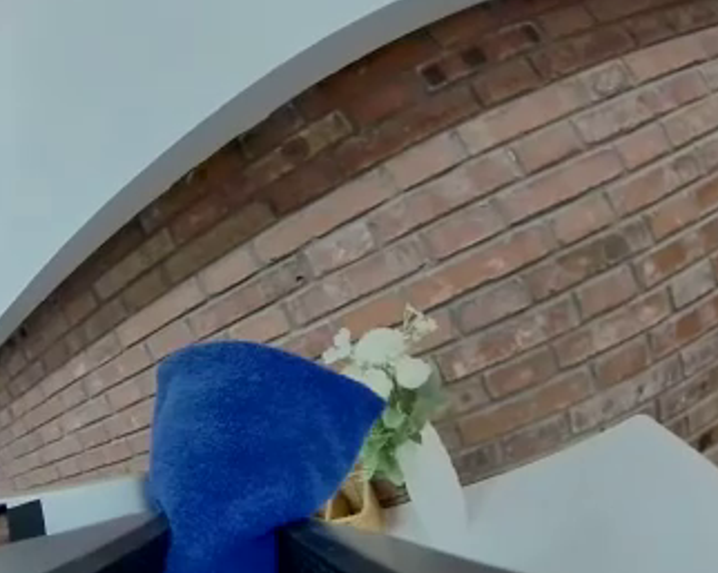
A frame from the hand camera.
Which is nearer to the camera, would you say: pixel (516,168) or the blue cloth at (230,547)?
Answer: The blue cloth at (230,547)
Looking at this photo, what's the depth of pixel (471,498)?
Answer: About 51.4 centimetres
Checking: how far is pixel (112,493) from my camera right now?
Answer: About 9.5 centimetres
Find the depth of pixel (389,511).
Answer: About 54.3 centimetres
What is the distance between the camera and pixel (404,215)?
Answer: About 54.8 centimetres
How much is the distance from the blue cloth at (230,547) to pixel (496,451)?
Answer: About 58.5 centimetres
